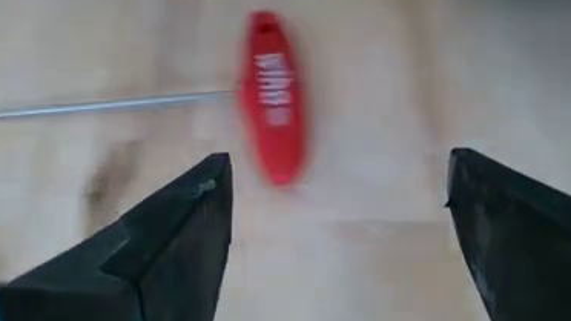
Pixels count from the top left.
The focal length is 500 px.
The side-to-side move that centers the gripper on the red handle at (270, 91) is 1.8 centimeters to the left.
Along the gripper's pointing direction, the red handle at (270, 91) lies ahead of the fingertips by 8.6 centimeters.
